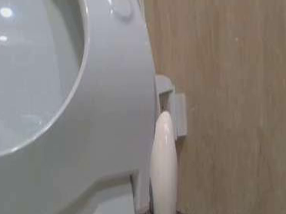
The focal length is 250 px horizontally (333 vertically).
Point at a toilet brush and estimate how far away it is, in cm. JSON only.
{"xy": [163, 176], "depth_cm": 18.5}
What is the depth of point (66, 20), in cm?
30.6
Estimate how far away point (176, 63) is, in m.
0.682
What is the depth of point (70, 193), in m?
0.263
